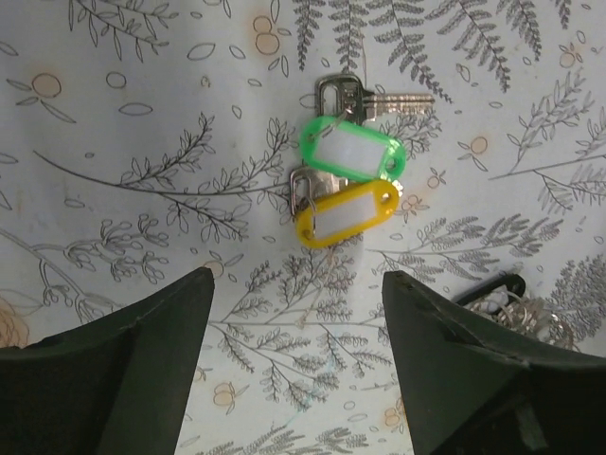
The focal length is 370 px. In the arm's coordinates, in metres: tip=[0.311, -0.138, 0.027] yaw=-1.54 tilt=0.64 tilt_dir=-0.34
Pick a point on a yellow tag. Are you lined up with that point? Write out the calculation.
Yellow tag: at (347, 212)
Going straight down, the gripper lands at: (285, 262)
Offset right in the image ≈ 0.027 m
Offset up in the image ≈ 0.023 m
Image right, in the arm's axes = (cos(yaw), sin(yaw)) = (cos(-1.54), sin(-1.54)) = (0.031, -1.000)
Image up, in the arm's axes = (-sin(yaw), cos(yaw)) = (1.000, 0.031)
Move = offset right * image right + offset up * image up = 0.027 * (0.031, -1.000) + 0.023 * (1.000, 0.031) = (0.024, -0.026) m
Target = tip + move = (0.311, -0.138) + (0.024, -0.026) = (0.335, -0.164) m
Length of the move = sqrt(0.024^2 + (-0.026)^2) = 0.035 m
Lined up (within 0.02 m)? 0.035 >= 0.02, so no
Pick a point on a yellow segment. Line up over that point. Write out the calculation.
Yellow segment: at (385, 196)
Going straight down, the gripper lands at: (285, 262)
Offset right in the image ≈ 0.046 m
Offset up in the image ≈ 0.029 m
Image right, in the arm's axes = (cos(yaw), sin(yaw)) = (cos(-1.54), sin(-1.54)) = (0.031, -1.000)
Image up, in the arm's axes = (-sin(yaw), cos(yaw)) = (1.000, 0.031)
Move = offset right * image right + offset up * image up = 0.046 * (0.031, -1.000) + 0.029 * (1.000, 0.031) = (0.030, -0.045) m
Target = tip + move = (0.311, -0.138) + (0.030, -0.045) = (0.341, -0.183) m
Length of the move = sqrt(0.030^2 + (-0.045)^2) = 0.054 m
Lined up to begin with (within 0.02 m)? 0.054 >= 0.02, so no
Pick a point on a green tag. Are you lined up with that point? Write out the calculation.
Green tag: at (344, 149)
Going straight down, the gripper lands at: (285, 262)
Offset right in the image ≈ 0.024 m
Offset up in the image ≈ 0.050 m
Image right, in the arm's axes = (cos(yaw), sin(yaw)) = (cos(-1.54), sin(-1.54)) = (0.031, -1.000)
Image up, in the arm's axes = (-sin(yaw), cos(yaw)) = (1.000, 0.031)
Move = offset right * image right + offset up * image up = 0.024 * (0.031, -1.000) + 0.050 * (1.000, 0.031) = (0.051, -0.022) m
Target = tip + move = (0.311, -0.138) + (0.051, -0.022) = (0.362, -0.160) m
Length of the move = sqrt(0.051^2 + (-0.022)^2) = 0.056 m
Lined up (within 0.02 m)? 0.056 >= 0.02, so no
